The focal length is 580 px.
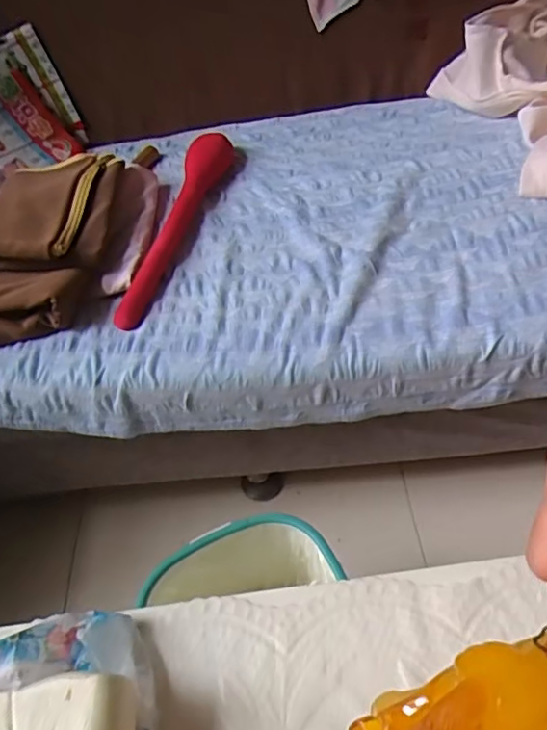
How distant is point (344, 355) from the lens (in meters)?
0.769

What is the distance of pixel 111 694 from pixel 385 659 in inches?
6.88

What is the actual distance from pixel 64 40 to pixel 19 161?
1.550 ft

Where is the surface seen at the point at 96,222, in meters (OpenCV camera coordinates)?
(-0.284, -0.228, 0.931)

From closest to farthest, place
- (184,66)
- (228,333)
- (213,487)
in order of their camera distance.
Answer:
(228,333), (213,487), (184,66)

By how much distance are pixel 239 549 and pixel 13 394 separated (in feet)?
1.237

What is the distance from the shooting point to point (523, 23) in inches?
41.95

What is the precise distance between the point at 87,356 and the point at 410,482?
1.962 feet

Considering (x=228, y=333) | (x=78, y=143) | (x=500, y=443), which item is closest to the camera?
(x=228, y=333)

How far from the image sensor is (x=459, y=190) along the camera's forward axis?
3.124ft

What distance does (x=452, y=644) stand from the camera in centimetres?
38.3

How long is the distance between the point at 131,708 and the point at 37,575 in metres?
0.676

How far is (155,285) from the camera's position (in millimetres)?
882

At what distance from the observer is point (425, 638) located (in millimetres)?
388

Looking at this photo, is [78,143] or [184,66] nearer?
[78,143]

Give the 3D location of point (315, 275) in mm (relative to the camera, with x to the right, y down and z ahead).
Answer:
(61, -131, 850)

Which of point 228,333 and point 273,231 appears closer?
point 228,333

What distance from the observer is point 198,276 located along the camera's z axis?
892 mm

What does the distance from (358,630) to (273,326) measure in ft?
1.537

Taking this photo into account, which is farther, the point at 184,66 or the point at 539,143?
the point at 184,66

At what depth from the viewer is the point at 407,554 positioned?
0.962 m

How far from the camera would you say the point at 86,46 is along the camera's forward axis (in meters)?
1.424

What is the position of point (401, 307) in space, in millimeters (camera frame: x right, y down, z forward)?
(175, -79, 794)
